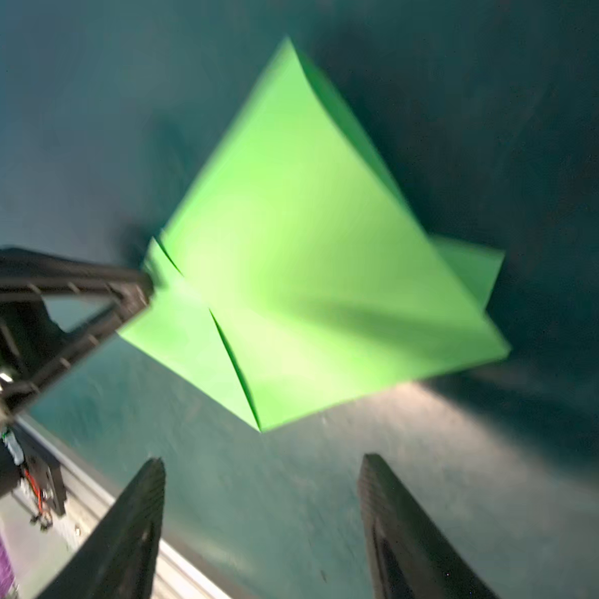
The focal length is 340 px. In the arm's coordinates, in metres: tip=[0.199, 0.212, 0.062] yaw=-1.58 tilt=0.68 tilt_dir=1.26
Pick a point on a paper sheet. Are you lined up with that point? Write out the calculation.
Paper sheet: pixel (316, 264)
Spot straight below the gripper: (325, 394)
Gap right in the picture ≈ -0.004 m
Gap up in the picture ≈ 0.049 m
Picture right, in the arm's axes = (cos(yaw), sin(yaw)) = (cos(-1.58), sin(-1.58)) = (-0.009, -1.000)
Picture up, in the arm's axes = (-sin(yaw), cos(yaw)) = (1.000, -0.009)
Move = gap right * picture right + gap up * picture up = -0.004 * (-0.009, -1.000) + 0.049 * (1.000, -0.009) = (0.049, 0.004) m
Target = tip + move = (0.199, 0.212) + (0.049, 0.004) = (0.248, 0.216) m
Distance to move = sqrt(0.049^2 + 0.004^2) = 0.049 m
Lined up (within 0.02 m)? 0.049 >= 0.02, so no
